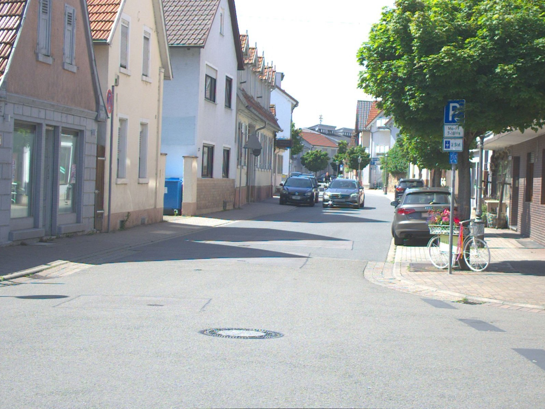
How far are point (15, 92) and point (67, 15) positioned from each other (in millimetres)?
3730

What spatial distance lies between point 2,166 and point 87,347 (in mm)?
11765

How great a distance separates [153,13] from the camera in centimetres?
3158

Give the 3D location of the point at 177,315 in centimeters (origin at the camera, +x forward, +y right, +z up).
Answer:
(1244, -101, -117)

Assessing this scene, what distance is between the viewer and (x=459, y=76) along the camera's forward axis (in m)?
19.7

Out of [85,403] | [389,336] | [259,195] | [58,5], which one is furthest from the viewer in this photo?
[259,195]

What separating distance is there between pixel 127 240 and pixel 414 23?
345 inches

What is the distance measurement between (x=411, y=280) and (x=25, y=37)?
330 inches

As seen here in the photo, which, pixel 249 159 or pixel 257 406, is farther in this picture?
pixel 249 159

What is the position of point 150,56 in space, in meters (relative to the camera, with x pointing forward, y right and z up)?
(31.41, -3.28, 3.95)

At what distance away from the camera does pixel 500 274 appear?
20.4 meters

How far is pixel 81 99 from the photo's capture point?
83.2 ft

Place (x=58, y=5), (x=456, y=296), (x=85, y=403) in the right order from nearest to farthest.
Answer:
(x=85, y=403), (x=456, y=296), (x=58, y=5)

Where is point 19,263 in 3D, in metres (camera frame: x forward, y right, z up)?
(19.07, -4.13, -0.96)

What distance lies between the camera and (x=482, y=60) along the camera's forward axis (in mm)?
19656

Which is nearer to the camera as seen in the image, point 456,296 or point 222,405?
point 222,405

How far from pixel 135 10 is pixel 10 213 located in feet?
31.7

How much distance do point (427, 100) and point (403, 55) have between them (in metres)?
1.31

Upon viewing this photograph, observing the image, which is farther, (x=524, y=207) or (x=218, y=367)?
(x=524, y=207)

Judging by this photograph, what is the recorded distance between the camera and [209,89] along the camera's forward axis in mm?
40537

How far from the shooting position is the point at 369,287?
701 inches

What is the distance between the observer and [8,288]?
52.8 feet

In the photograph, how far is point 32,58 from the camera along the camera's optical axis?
875 inches
